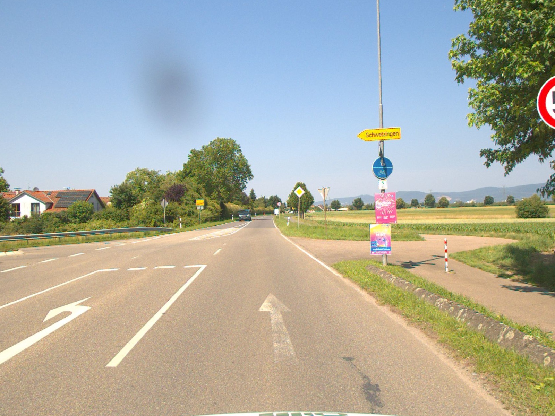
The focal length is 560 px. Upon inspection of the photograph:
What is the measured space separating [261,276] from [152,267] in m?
4.24

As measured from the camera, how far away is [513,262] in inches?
745

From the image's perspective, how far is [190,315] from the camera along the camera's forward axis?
323 inches

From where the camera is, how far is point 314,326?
289 inches

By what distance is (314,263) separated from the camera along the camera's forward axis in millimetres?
15620

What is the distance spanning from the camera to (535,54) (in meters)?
10.1

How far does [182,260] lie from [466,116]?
945cm

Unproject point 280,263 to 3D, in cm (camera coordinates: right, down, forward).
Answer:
(8, 150, 1580)

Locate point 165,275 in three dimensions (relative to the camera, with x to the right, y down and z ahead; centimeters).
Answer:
(-270, 155, 1353)

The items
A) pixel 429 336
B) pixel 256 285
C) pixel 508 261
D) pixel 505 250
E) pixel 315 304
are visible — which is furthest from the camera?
pixel 505 250

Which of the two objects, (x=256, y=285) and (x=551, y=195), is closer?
(x=256, y=285)

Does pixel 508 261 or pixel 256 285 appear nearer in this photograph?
pixel 256 285

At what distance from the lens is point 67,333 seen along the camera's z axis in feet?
23.4

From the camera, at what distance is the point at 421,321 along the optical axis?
7454 mm

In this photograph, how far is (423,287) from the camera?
11.3 m

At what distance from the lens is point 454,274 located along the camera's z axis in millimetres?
15568

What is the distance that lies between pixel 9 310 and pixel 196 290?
3.25 meters

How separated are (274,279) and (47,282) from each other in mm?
5564

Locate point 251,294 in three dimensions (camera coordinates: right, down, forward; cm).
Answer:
(-47, 149, 1017)

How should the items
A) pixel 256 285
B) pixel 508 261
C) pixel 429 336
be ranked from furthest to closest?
pixel 508 261 → pixel 256 285 → pixel 429 336

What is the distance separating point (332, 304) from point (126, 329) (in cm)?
335

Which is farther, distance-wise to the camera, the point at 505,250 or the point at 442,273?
the point at 505,250

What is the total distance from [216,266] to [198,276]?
2.35 meters
